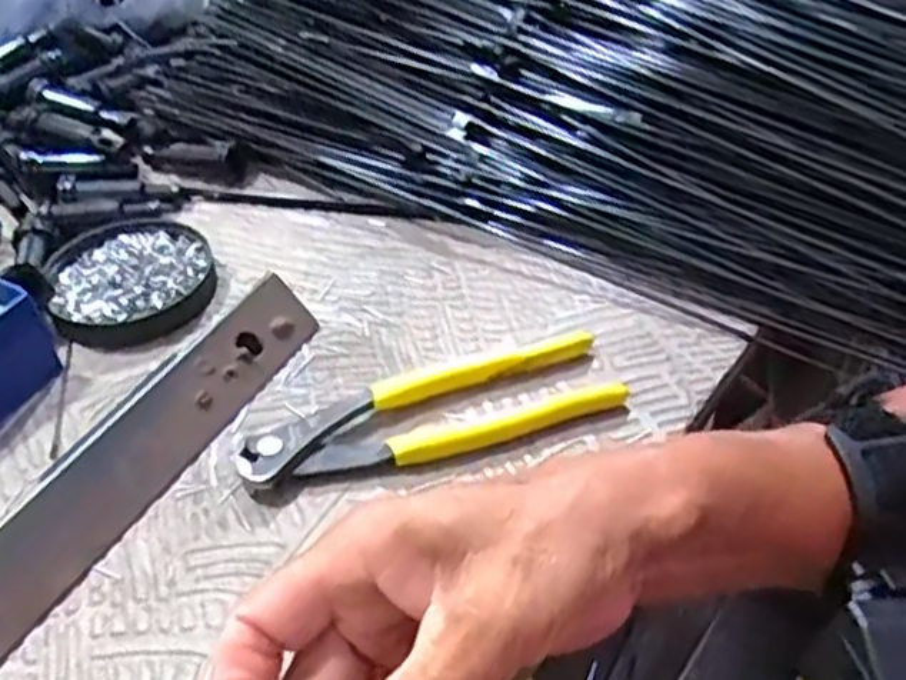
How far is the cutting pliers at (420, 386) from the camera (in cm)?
39.2
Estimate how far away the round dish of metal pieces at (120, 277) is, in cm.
47.2
